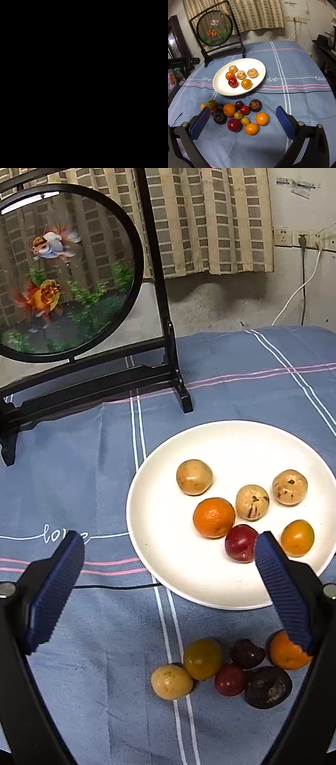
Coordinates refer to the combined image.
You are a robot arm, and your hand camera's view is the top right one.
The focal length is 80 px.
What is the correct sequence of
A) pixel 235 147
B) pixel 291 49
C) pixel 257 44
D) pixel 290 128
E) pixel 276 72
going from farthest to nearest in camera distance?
pixel 257 44
pixel 291 49
pixel 276 72
pixel 235 147
pixel 290 128

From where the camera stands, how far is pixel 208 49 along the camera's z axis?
4.019 ft

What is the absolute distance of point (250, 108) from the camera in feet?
0.808

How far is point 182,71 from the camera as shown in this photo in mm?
1323

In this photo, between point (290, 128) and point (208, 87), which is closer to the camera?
point (290, 128)

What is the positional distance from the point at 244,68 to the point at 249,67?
0.032 meters

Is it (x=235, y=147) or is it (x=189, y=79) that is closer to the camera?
(x=235, y=147)

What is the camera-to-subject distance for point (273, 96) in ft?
0.892

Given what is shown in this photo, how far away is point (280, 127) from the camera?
7.47 inches

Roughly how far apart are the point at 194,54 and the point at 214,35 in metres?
1.298

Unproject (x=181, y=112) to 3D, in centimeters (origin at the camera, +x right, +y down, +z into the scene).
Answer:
(-37.0, 15.7, 27.9)

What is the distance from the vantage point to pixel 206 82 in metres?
0.404

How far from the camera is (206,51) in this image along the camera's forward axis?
0.555 meters

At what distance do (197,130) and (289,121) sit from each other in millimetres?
104

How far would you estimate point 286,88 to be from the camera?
277mm

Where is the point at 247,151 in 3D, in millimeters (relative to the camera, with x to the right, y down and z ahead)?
(-6, 184, 158)

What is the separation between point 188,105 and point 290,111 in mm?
459
